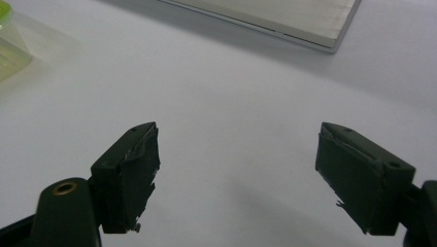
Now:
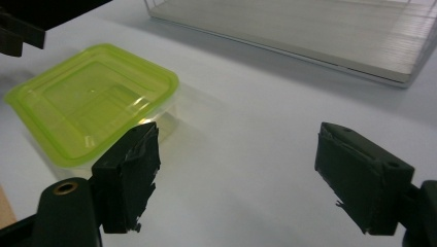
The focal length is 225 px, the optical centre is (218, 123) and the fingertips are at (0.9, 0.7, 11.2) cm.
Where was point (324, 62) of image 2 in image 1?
[263, 28]
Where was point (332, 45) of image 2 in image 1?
[270, 11]
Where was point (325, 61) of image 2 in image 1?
[264, 27]
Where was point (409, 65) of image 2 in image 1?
[337, 31]
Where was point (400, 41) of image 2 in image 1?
[330, 9]
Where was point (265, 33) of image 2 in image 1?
out of view
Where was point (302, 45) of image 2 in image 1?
[241, 10]
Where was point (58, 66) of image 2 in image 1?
out of view
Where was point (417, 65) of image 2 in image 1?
[342, 30]
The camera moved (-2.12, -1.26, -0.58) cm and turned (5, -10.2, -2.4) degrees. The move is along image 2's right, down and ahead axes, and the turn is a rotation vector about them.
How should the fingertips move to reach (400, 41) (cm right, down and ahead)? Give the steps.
In image 1: (330, 9)
Lens distortion: small
Corrected for the turn = (330, 9) rotated by (-5, 10.2, 2.4) degrees = (384, 27)
Disparity in x = 384 − 400 = -16 px
Pixels from centre = 384 − 218 = 166 px
Depth = (focal length × move right − pixels from centre × move ahead) ÷ disparity = (225 × (-2.12) − 166 × (-0.58)) ÷ (-16) = (-477 − (-96.28)) ÷ (-16) = -380.72 ÷ (-16) = 23.8 cm
Right of the camera ≈ 19.5 cm
Down from the camera ≈ -8.7 cm
From the fingertips = (right, down, depth) − fingertips = (19.5, -8.7, 23.8) − (0.9, 0.7, 11.2) = (18.6, -9.4, 12.6) cm
Would closing now pinch that exact spot? no
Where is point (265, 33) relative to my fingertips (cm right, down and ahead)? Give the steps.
In image 1: out of view, so can't triangulate
Depth by eye ≈ 28.6 cm
Right of the camera = (x − centre x) × depth ÷ focal length = (265 − 218) × 28.6 ÷ 225 = 6.0 cm
Down from the camera = (y − centre y) × depth ÷ focal length = (33 − 123) × 28.6 ÷ 225 = -11.4 cm
From the fingertips = (right, down, depth) − fingertips = (6.0, -11.4, 28.6) − (0.9, 0.7, 11.2) = (5.1, -12.1, 17.4) cm
Would closing now pinch that exact spot? no
